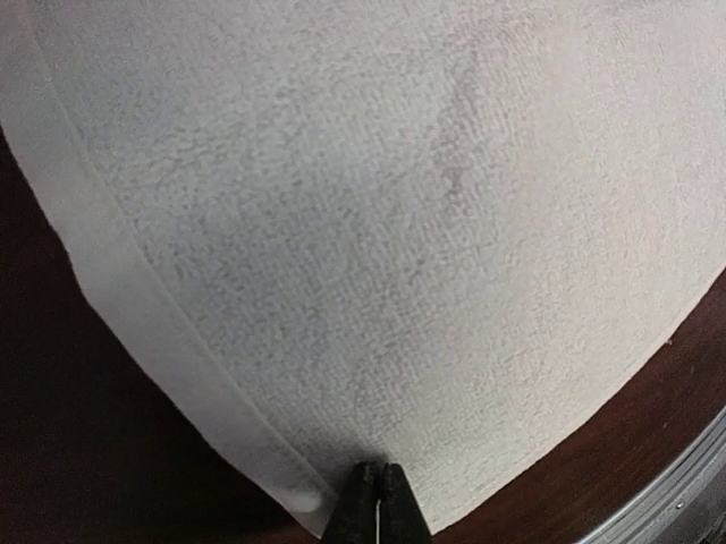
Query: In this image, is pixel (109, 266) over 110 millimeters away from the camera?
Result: No
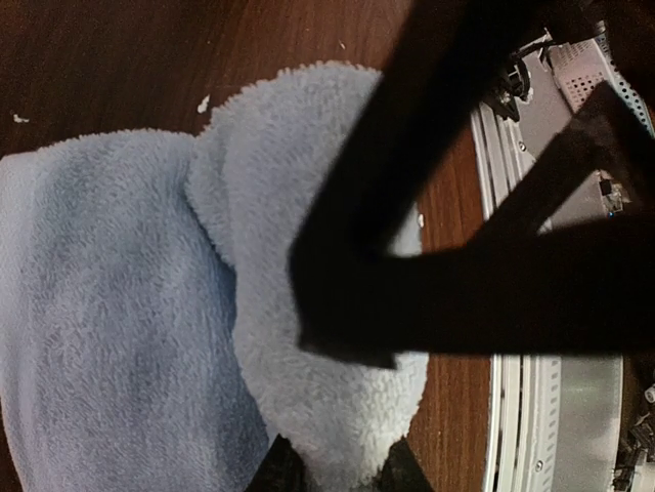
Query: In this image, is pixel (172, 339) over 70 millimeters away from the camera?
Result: Yes
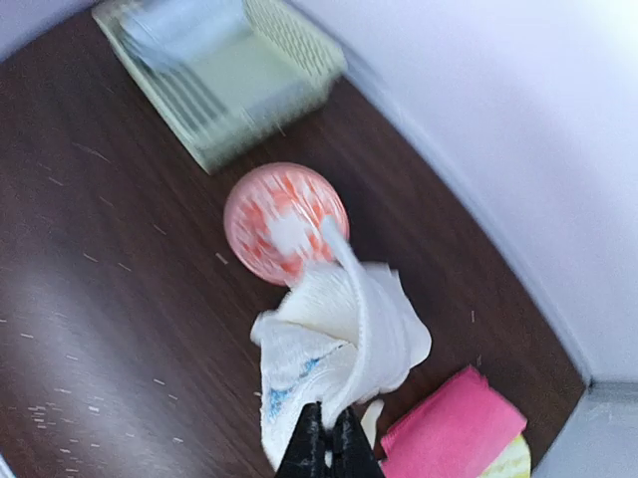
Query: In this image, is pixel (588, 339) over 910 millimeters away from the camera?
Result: No
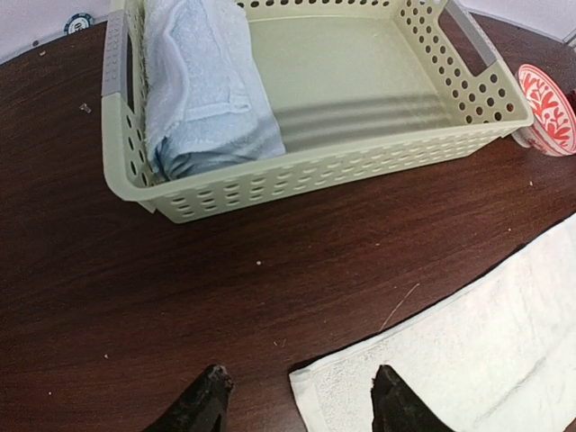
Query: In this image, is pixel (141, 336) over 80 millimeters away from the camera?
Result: Yes
